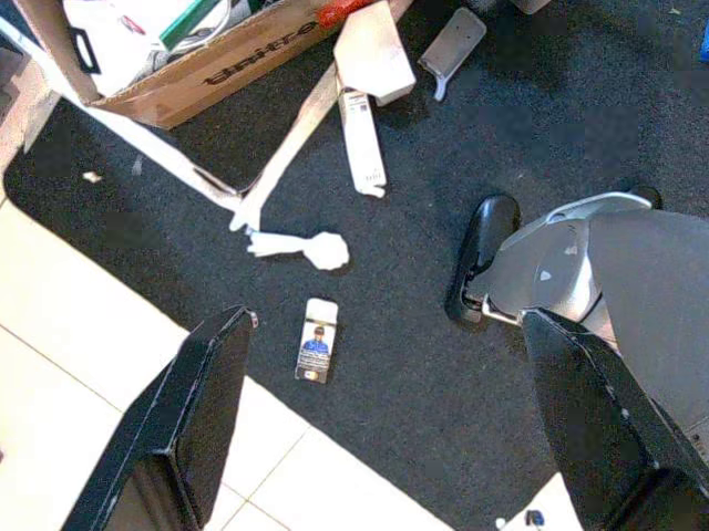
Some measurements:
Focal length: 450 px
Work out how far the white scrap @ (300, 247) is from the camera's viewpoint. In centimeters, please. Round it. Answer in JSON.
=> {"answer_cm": 63}
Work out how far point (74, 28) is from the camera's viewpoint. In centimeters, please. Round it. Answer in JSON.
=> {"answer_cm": 46}
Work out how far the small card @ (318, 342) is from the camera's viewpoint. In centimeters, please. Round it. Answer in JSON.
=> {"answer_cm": 65}
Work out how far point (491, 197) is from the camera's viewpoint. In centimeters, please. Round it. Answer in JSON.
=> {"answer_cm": 62}
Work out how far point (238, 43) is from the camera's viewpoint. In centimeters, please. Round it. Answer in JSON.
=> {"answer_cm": 45}
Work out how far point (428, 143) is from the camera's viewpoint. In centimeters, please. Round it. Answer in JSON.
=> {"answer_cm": 63}
